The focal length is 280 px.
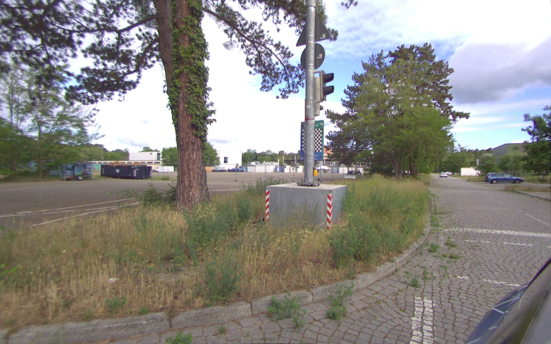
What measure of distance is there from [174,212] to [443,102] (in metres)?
43.0

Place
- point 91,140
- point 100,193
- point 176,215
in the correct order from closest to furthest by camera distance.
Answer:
point 176,215, point 100,193, point 91,140

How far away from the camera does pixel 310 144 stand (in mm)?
6197

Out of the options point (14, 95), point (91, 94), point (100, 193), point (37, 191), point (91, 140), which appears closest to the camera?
point (91, 94)

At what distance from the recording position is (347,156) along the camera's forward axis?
4087cm

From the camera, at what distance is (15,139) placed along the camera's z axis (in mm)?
20297

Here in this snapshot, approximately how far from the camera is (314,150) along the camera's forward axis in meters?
6.22

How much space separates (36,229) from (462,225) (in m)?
10.5

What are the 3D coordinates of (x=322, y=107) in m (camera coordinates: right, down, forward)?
(1.17, -1.36, 6.60)

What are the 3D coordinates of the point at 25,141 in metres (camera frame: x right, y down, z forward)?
(-20.44, -2.19, 23.65)

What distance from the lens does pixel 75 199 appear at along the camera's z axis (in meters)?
11.5

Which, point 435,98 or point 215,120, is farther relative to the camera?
point 435,98

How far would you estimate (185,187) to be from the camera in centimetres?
721

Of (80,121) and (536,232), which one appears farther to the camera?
(80,121)

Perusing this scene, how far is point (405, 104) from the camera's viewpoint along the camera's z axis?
1260 inches

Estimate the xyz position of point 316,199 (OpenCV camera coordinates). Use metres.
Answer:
(0.87, 0.57, 5.45)

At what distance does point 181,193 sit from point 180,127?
1612mm

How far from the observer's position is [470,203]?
1348cm

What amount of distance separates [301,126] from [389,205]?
2929 mm

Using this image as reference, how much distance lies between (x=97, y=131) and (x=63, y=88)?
15667 mm

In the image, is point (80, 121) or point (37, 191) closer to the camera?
point (37, 191)

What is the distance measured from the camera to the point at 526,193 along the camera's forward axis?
69.5 ft

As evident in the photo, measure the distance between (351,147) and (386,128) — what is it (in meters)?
7.09
